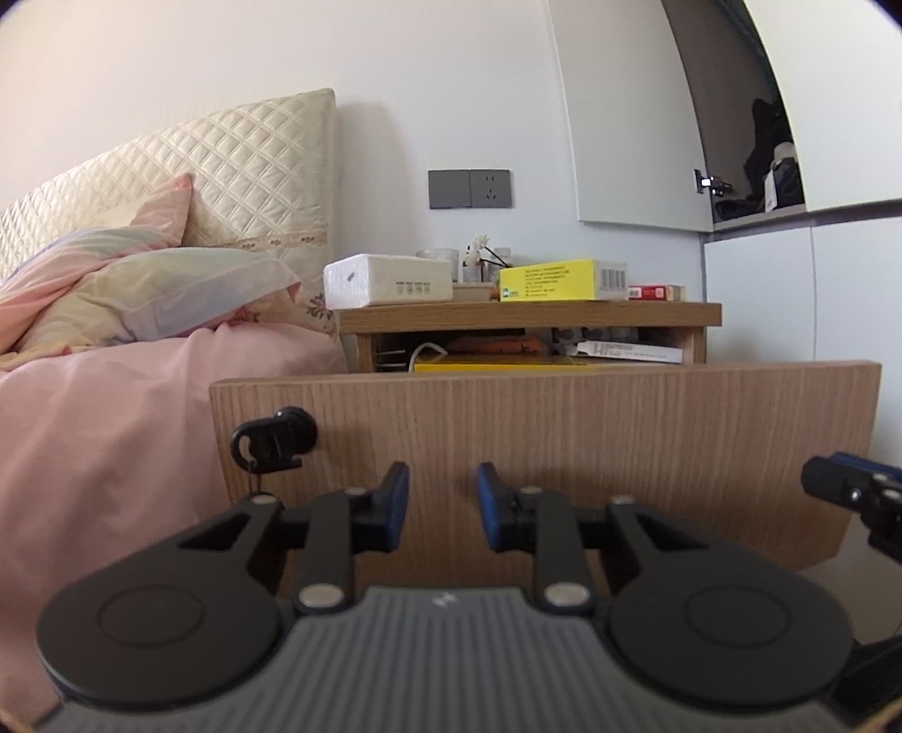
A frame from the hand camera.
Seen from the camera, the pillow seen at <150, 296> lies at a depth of thirty-six centimetres.
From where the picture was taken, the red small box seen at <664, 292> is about fifty centimetres away.
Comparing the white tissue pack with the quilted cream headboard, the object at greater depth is the quilted cream headboard.
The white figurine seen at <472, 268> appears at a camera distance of seventy-eight centimetres.
